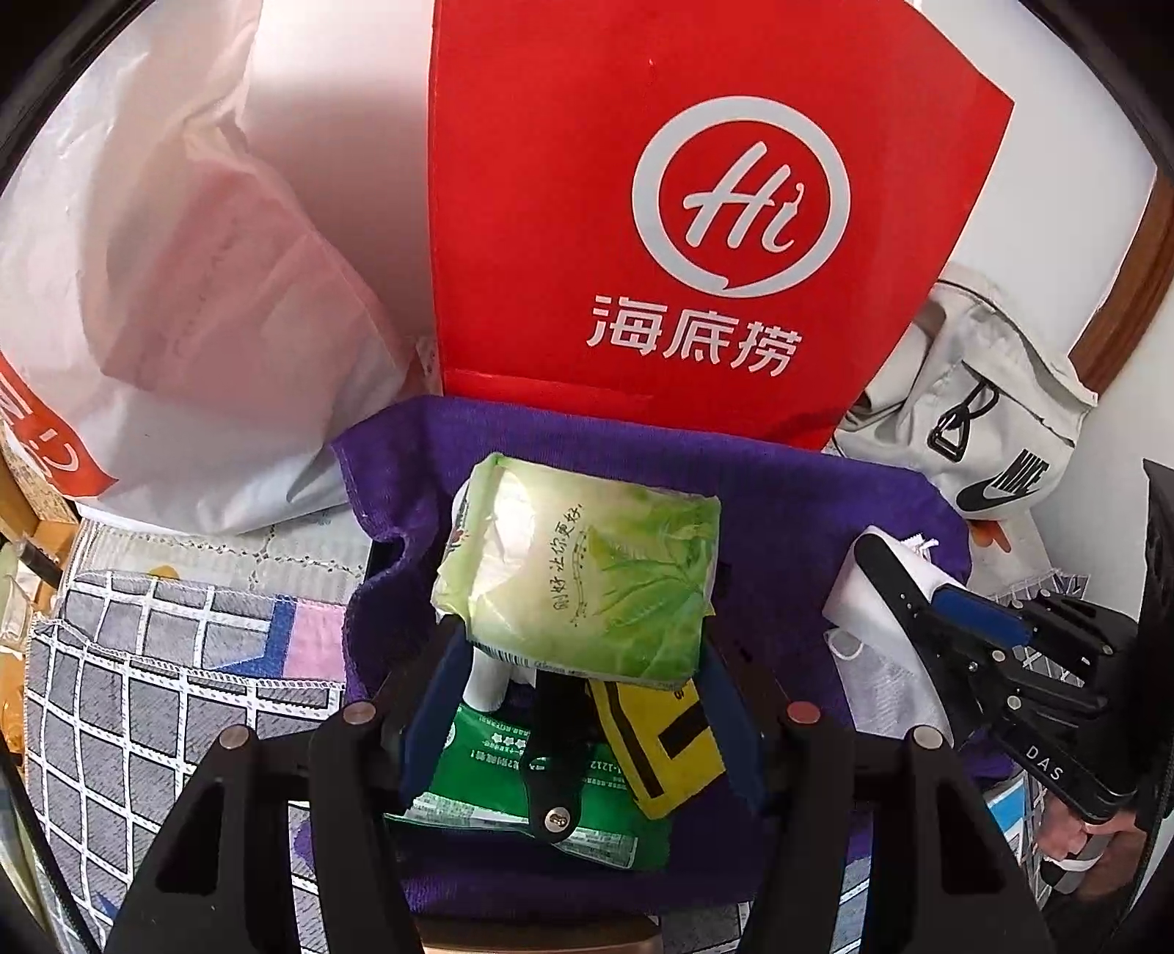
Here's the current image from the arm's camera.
How wide do my fingers need to spread to hold the green packet seen at (564,571), in metres?
=> 0.072 m
which one closer to camera, the purple towel seen at (792,508) or the red paper bag seen at (695,213)?
=> The red paper bag
